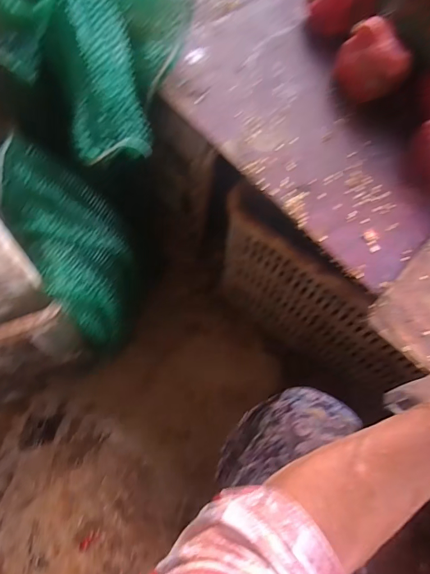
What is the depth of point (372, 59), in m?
0.500
